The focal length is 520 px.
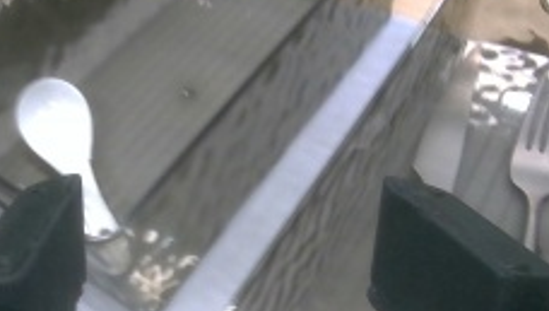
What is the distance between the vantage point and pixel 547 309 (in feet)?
0.244

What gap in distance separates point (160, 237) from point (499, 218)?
163mm

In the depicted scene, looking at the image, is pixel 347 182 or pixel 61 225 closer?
pixel 61 225

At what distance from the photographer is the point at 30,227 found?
7.2 centimetres

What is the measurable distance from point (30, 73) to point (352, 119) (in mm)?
194

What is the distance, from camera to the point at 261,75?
0.230m

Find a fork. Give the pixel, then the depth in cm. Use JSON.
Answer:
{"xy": [542, 153], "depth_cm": 29.2}

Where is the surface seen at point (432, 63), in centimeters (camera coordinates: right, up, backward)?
(8.0, 4.7, -29.3)

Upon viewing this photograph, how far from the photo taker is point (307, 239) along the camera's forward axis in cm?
20.5

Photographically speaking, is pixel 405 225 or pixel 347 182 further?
pixel 347 182

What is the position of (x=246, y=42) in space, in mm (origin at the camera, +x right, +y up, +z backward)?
(-19, 75, -354)

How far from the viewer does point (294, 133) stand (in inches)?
11.64

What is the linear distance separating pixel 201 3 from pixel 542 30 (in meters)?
0.213

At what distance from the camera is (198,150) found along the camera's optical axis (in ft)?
0.679

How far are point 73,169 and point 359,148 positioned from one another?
0.508ft

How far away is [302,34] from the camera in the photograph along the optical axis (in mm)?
252

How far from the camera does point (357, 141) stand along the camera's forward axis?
215 mm
